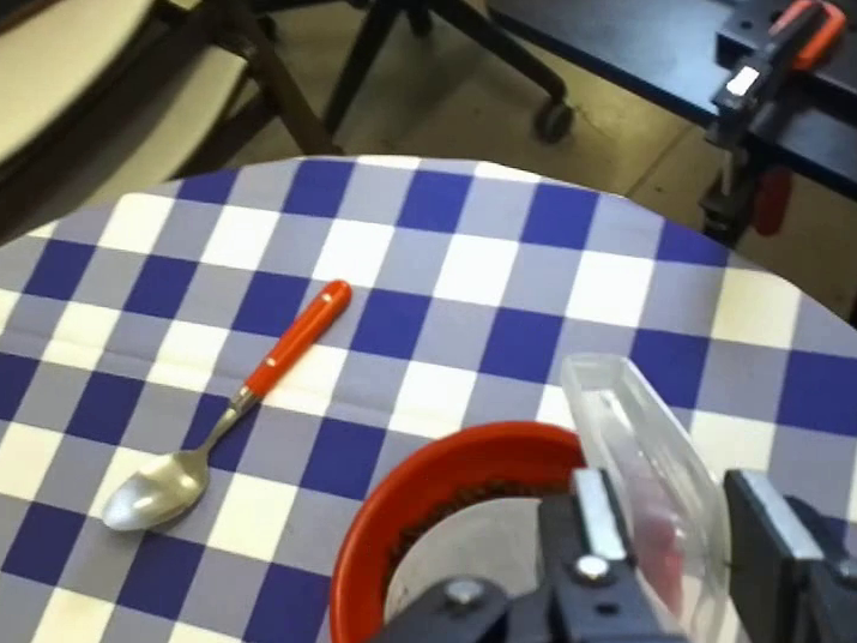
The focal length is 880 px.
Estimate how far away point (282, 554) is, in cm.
48.9
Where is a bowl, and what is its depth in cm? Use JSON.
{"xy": [364, 577], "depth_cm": 42.3}
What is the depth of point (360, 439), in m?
0.506
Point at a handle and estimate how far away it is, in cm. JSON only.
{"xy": [297, 341], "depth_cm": 53.0}
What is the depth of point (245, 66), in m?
1.150
